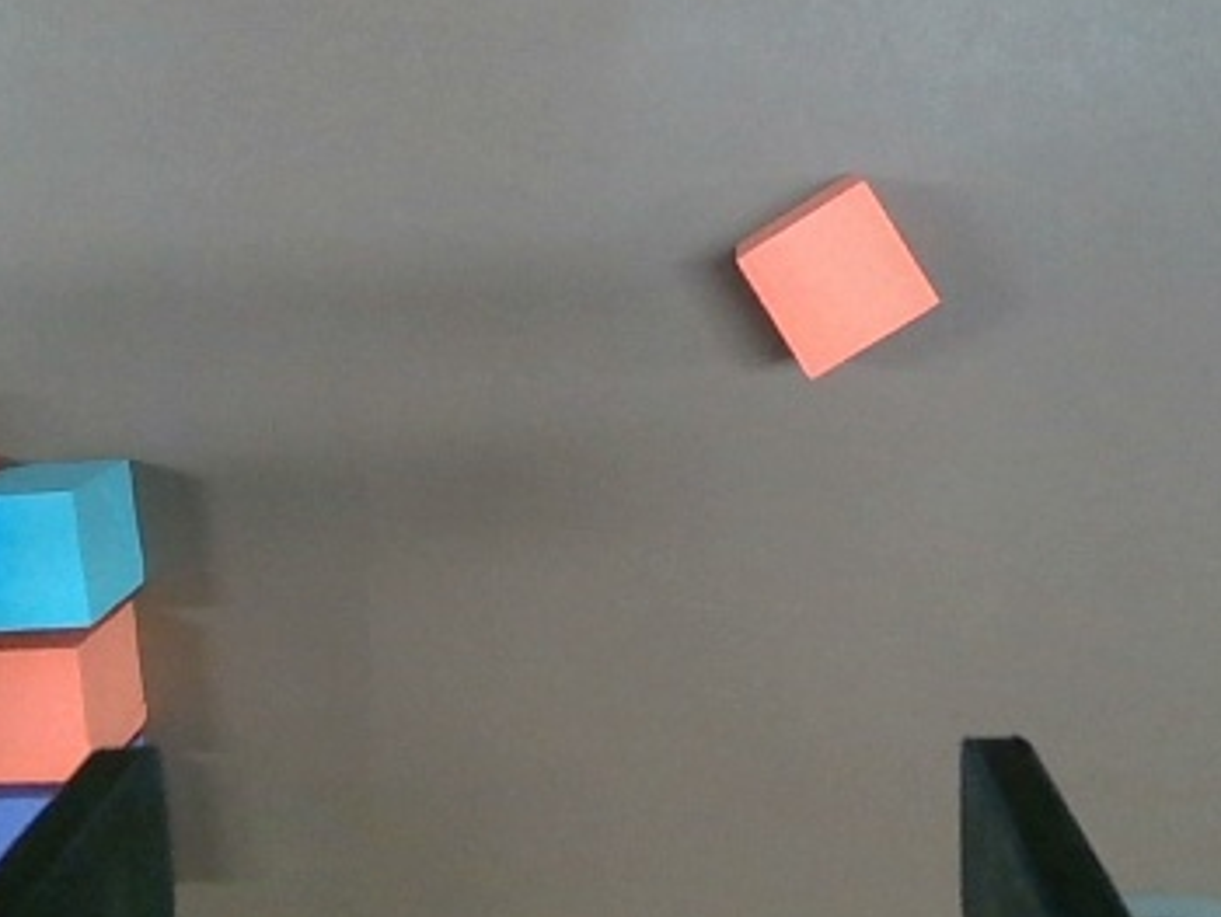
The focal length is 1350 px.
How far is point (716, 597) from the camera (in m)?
0.63
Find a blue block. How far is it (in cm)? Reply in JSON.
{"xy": [47, 552], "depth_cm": 57.9}
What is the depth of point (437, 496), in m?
0.63
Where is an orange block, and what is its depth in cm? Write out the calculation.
Position in the image: (832, 266)
Edges: (772, 314), (900, 235)
Span in the image = sqrt((900 - 772)^2 + (314 - 235)^2) = 150 px
Physical span: about 6.1 cm
Distance from the camera = focal length * physical span / span in the image = 1350 * 6.1 / 150 = 54.9 cm
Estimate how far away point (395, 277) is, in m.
0.62
